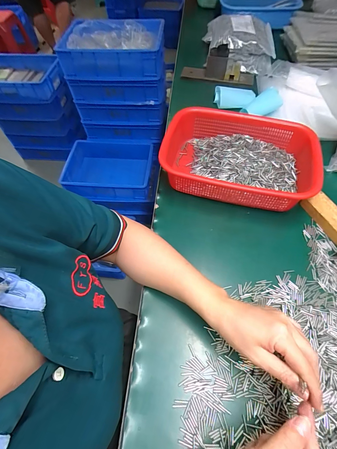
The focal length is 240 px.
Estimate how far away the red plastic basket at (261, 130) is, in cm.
48.7
